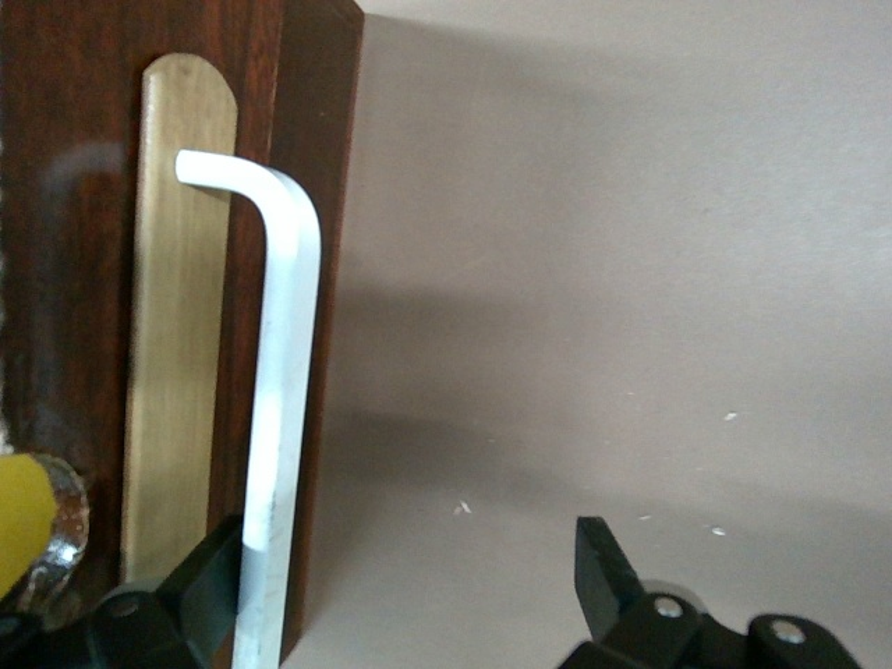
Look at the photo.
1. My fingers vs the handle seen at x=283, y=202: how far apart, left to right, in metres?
left by 0.028 metres
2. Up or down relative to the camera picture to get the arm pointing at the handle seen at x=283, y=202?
up
